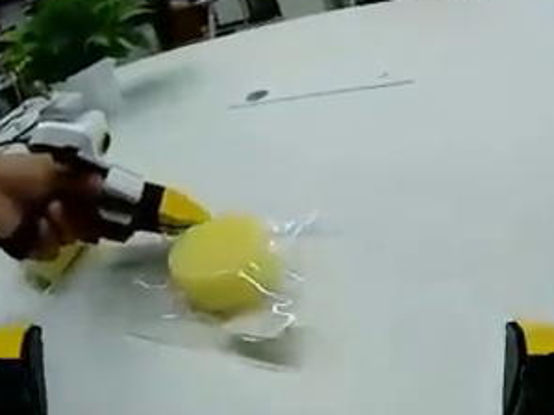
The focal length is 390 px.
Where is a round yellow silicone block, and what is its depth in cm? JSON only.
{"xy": [223, 262], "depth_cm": 26.7}
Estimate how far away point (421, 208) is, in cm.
30.4
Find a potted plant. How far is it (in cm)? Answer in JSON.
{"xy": [88, 25], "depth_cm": 74.5}
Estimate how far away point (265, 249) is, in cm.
27.8
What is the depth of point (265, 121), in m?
0.55
